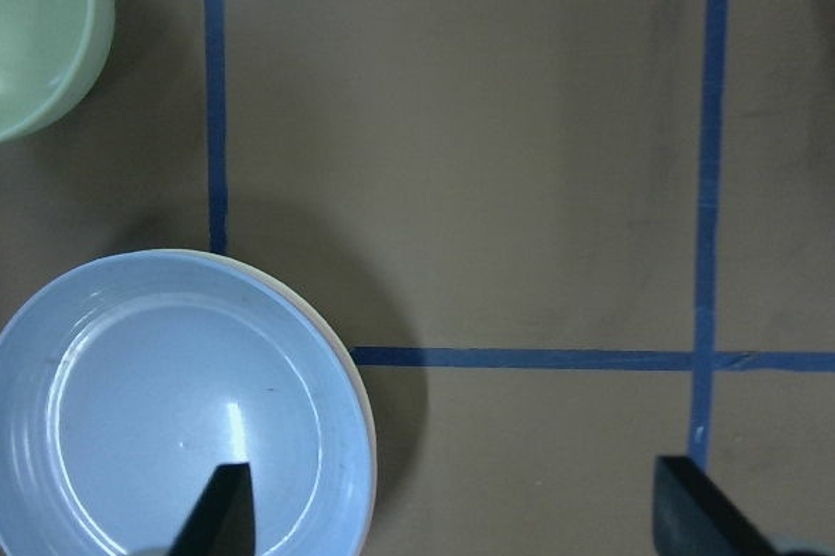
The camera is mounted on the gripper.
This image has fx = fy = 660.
1. Please estimate the fingertips' distance from the blue plate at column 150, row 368. Report lengths in centimetres. Return JSON.
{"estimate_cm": 22.9}
